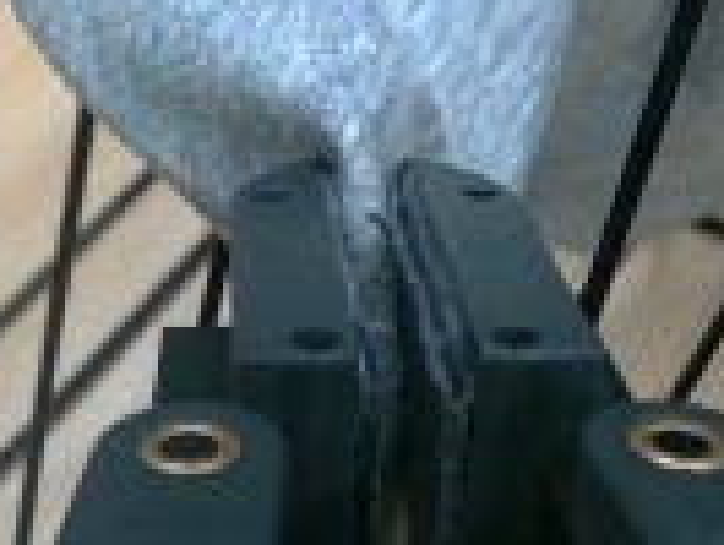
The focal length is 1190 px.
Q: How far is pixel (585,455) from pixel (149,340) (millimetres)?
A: 238 millimetres
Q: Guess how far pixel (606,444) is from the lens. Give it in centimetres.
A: 7.6 centimetres
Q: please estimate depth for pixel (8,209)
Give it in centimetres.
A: 33.5 centimetres
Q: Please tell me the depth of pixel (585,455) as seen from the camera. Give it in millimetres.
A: 75 millimetres
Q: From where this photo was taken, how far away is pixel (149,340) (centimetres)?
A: 30.3 centimetres
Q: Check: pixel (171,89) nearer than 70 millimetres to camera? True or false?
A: false
